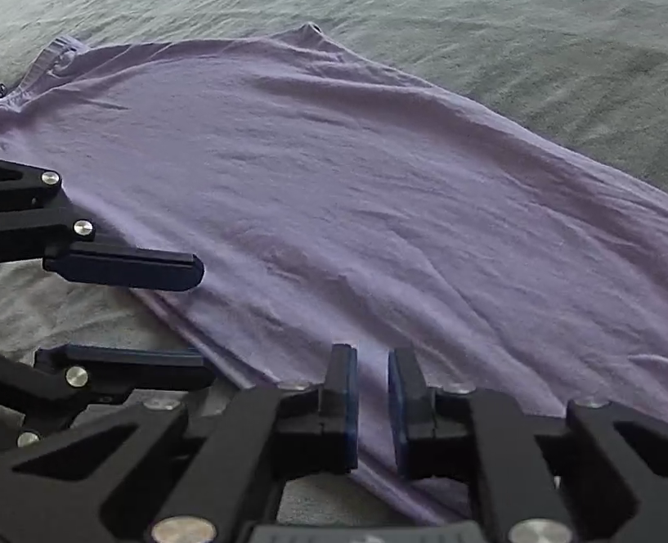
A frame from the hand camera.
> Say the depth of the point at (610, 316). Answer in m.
About 0.175 meters
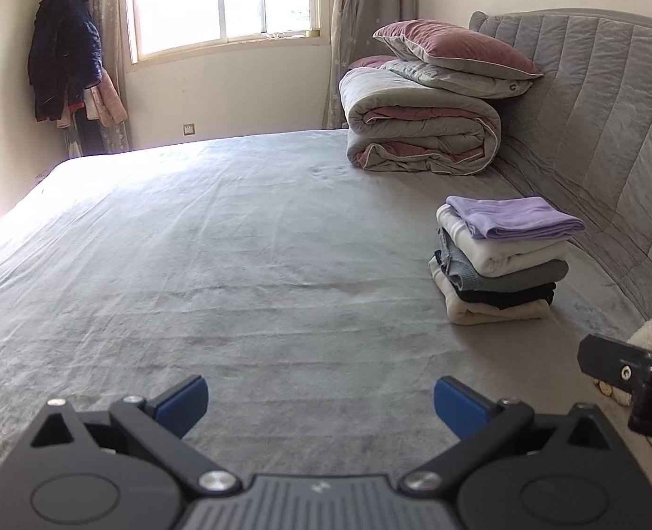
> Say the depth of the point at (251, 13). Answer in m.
About 2.081 meters
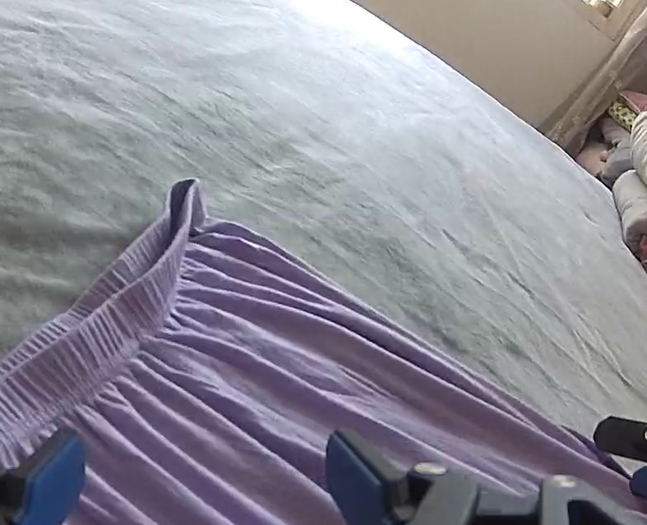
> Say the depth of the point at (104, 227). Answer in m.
About 0.290 meters
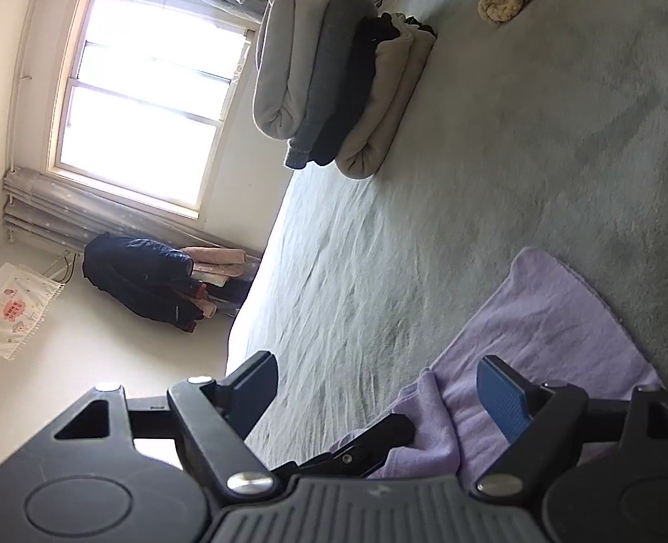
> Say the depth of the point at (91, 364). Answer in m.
About 2.425 meters
